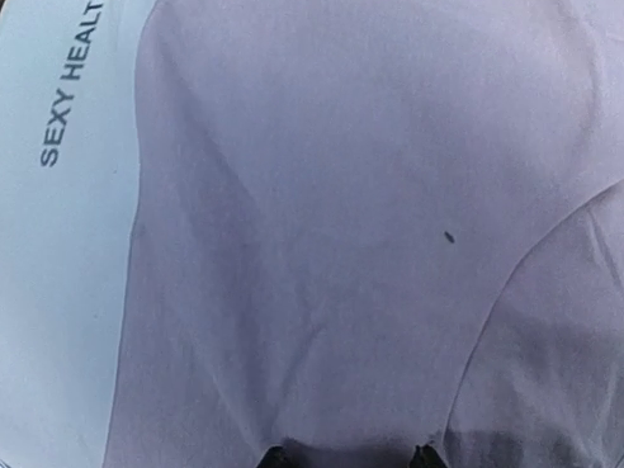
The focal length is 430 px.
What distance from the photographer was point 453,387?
0.311 ft

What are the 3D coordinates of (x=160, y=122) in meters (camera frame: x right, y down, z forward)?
(-0.040, -0.029, 0.107)

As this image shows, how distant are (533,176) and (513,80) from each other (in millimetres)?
28

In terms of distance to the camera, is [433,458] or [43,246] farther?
[43,246]

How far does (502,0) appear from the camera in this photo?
106 millimetres

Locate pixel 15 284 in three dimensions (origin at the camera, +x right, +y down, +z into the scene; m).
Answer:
(-0.086, 0.014, 0.104)

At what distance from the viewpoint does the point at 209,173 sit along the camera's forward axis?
4.11 inches

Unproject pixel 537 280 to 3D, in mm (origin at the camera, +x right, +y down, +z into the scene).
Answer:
(56, 12, 96)

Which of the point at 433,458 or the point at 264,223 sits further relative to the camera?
the point at 264,223

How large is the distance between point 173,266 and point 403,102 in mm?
71

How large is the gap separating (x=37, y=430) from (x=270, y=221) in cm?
9.3

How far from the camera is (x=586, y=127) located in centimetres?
10.0

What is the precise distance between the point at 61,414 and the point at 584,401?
142 millimetres

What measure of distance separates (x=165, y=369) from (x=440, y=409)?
2.67 inches

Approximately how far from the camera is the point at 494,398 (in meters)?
0.093

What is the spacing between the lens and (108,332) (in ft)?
0.332

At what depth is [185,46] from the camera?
10.9 centimetres

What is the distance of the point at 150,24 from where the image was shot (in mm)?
111

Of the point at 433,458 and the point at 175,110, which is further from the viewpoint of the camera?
the point at 175,110

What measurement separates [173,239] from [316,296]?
0.124 feet

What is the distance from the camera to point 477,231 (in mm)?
99
